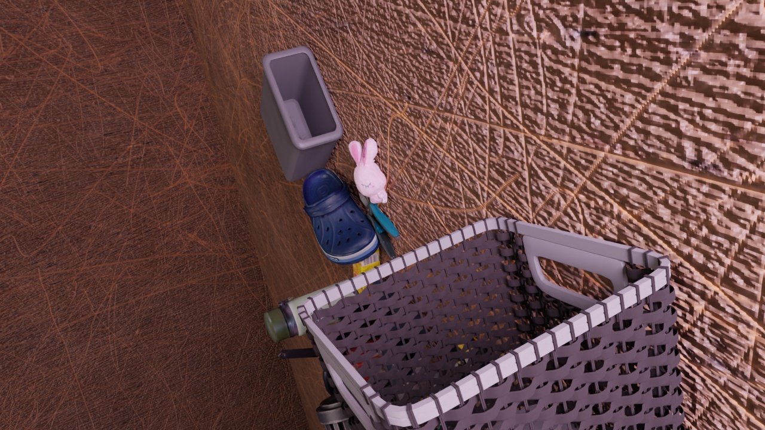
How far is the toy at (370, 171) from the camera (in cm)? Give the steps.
Edge pixels: (367, 139), (378, 203)
Physical size across the view ≈ 10.7 cm
Apparent size = sqrt((378 - 367)^2 + (203 - 139)^2) = 65 px
Focal length ≈ 550 px
Distance from the camera = focal length * physical size / apparent size = 550 * 10.7 / 65 = 90.5 cm
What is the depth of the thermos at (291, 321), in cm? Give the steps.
Edge pixels: (272, 339), (335, 284)
Physical size across the view ≈ 17.5 cm
Apparent size = sqrt((335 - 272)^2 + (339 - 284)^2) = 84 px
Distance from the camera = focal length * physical size / apparent size = 550 * 17.5 / 84 = 114.6 cm
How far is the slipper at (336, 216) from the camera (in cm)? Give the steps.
Edge pixels: (312, 172), (359, 261)
Physical size across the view ≈ 19.1 cm
Apparent size = sqrt((359 - 312)^2 + (261 - 172)^2) = 101 px
Distance from the camera = focal length * physical size / apparent size = 550 * 19.1 / 101 = 104.0 cm
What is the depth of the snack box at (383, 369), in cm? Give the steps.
Edge pixels: (371, 335), (396, 429)
Physical size across the view ≈ 19.7 cm
Apparent size = sqrt((396 - 371)^2 + (429 - 335)^2) = 97 px
Distance from the camera = focal length * physical size / apparent size = 550 * 19.7 / 97 = 111.7 cm
